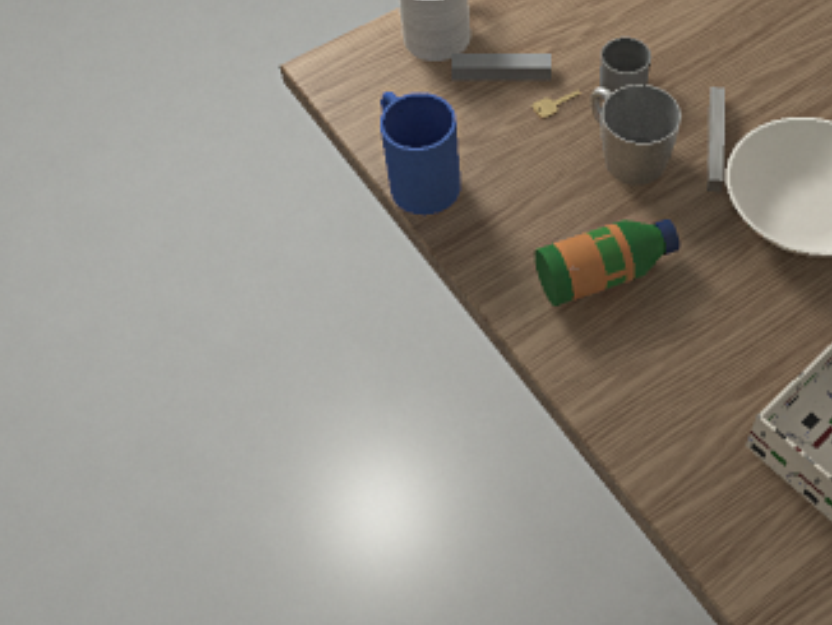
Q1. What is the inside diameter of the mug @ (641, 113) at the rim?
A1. 0.069 m

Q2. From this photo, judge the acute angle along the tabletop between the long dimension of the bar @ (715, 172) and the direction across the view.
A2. 80°

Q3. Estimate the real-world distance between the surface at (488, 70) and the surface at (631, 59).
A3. 0.144 m

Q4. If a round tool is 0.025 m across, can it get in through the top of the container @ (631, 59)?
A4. Yes

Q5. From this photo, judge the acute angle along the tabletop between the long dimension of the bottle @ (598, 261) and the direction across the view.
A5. 19°

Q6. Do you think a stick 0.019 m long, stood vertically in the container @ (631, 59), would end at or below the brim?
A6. Yes

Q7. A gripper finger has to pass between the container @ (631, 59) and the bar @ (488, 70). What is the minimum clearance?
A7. 0.048 m

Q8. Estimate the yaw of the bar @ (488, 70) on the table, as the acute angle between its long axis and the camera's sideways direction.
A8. 3°

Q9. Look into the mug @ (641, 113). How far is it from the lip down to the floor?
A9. 0.066 m

